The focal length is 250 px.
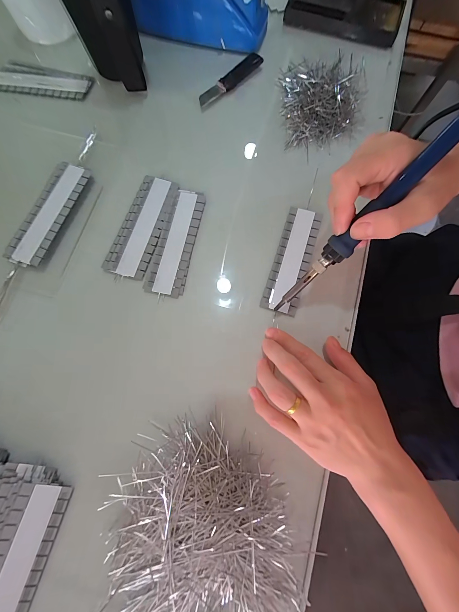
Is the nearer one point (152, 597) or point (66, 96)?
point (152, 597)

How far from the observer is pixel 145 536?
0.214 m

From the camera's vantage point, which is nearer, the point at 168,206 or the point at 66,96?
the point at 168,206

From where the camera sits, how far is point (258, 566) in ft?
0.686

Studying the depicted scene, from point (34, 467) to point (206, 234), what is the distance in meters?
0.277

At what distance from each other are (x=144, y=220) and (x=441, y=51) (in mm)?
1210

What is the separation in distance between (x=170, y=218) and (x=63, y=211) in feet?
0.386

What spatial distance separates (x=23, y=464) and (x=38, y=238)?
221 millimetres

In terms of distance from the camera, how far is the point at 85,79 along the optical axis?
0.342 m

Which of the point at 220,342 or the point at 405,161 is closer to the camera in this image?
the point at 405,161

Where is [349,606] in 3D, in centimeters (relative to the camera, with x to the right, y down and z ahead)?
(40.6, 101.2, 85.5)

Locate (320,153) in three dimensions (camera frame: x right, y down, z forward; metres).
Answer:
(0.114, -0.191, 0.318)

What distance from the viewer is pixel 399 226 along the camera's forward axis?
18.6cm

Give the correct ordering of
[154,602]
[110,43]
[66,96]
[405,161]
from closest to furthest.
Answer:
[405,161]
[154,602]
[110,43]
[66,96]

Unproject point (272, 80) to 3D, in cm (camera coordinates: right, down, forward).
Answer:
(5.7, -30.2, 34.0)

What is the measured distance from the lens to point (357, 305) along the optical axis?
10.84 inches

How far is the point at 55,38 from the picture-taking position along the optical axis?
0.354 meters

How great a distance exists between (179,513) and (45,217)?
32.5cm

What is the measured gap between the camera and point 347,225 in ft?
0.666

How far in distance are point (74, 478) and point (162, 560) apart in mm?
103

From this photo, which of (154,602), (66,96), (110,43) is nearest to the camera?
(154,602)

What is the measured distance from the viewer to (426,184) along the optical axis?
0.186m

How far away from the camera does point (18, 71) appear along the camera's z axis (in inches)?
13.45
